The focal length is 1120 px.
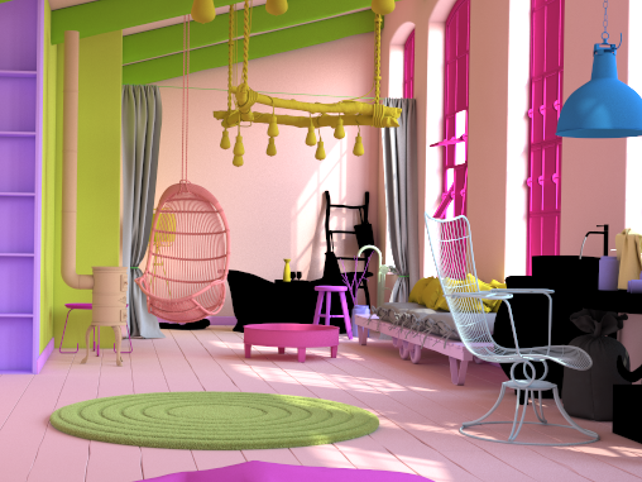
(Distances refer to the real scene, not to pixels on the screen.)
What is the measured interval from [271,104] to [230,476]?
702cm

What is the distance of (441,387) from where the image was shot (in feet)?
27.3

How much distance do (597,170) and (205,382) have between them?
3219mm

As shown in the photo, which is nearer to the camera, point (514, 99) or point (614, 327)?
point (614, 327)

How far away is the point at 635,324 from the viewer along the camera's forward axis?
7429 mm

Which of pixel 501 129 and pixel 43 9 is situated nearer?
pixel 43 9

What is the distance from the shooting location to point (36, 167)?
8577mm

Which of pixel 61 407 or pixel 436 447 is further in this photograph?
pixel 61 407

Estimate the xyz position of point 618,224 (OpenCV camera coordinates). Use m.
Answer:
(2.00, -0.11, 7.70)

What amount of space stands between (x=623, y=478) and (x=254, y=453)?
173cm

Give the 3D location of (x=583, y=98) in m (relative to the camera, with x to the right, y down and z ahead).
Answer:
(1.45, -0.79, 6.33)

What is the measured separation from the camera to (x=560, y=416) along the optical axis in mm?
7022

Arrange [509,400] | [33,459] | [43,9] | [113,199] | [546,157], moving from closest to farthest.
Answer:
[33,459], [509,400], [43,9], [546,157], [113,199]

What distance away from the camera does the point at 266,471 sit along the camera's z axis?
2688mm

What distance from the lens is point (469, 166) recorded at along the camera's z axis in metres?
10.9

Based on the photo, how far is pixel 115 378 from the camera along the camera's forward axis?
8418 millimetres

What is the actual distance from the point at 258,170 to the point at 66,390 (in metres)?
7.04

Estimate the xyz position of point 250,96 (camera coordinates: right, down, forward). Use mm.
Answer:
(-588, -1202, 9350)

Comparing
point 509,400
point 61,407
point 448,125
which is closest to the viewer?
point 61,407

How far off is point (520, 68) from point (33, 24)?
4170 mm

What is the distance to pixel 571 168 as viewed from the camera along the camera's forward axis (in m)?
8.49

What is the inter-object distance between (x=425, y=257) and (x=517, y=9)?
11.1 ft

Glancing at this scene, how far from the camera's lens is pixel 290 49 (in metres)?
14.3
